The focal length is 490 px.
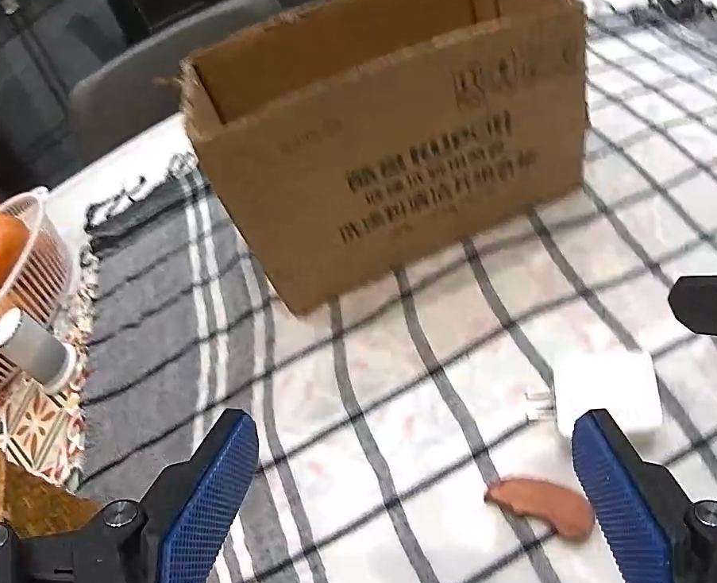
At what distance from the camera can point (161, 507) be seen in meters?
0.08

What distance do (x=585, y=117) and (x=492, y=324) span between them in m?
0.15

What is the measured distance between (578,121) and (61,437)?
17.95 inches

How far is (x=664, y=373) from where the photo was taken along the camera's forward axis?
0.759ft

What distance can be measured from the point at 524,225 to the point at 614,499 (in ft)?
0.90

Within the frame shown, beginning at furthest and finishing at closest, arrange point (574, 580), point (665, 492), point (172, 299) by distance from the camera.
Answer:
1. point (172, 299)
2. point (574, 580)
3. point (665, 492)

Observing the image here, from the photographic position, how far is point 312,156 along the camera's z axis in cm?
24.7

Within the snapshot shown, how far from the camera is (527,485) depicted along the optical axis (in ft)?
0.70

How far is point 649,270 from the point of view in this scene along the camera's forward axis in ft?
0.90

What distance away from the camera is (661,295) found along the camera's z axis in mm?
260

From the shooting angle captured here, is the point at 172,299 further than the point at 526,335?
Yes

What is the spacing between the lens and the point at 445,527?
8.78 inches

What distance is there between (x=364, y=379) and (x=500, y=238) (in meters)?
0.14

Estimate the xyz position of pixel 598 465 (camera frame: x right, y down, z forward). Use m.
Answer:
(0.050, 0.037, 0.089)

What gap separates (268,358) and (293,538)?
12.3cm

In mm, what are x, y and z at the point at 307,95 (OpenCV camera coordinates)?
(-26, -94, 222)

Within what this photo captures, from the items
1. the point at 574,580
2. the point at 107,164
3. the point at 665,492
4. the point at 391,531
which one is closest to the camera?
the point at 665,492

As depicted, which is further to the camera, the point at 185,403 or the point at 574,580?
the point at 185,403

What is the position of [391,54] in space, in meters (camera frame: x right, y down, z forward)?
(0.022, -0.191, 0.361)

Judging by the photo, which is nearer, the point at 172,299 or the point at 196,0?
the point at 172,299

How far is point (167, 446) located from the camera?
0.989 feet

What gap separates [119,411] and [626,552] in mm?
351

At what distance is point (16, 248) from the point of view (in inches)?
15.07
